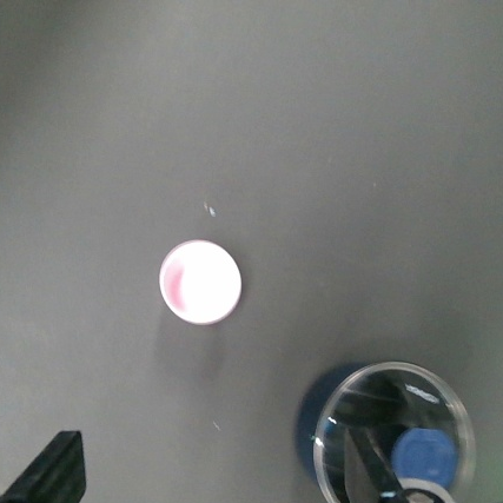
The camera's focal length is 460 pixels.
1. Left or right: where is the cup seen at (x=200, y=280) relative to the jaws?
Left
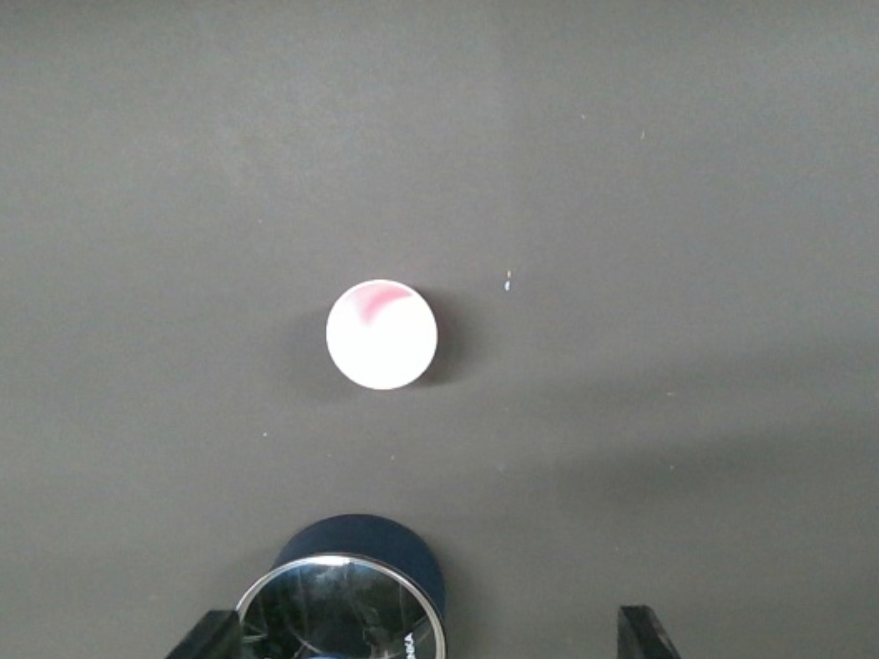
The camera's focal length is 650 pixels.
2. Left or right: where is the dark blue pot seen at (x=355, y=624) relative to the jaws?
Left
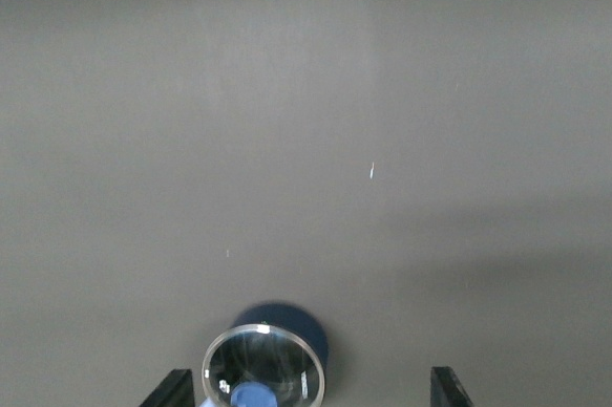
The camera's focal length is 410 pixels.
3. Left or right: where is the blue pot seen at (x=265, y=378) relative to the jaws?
Left
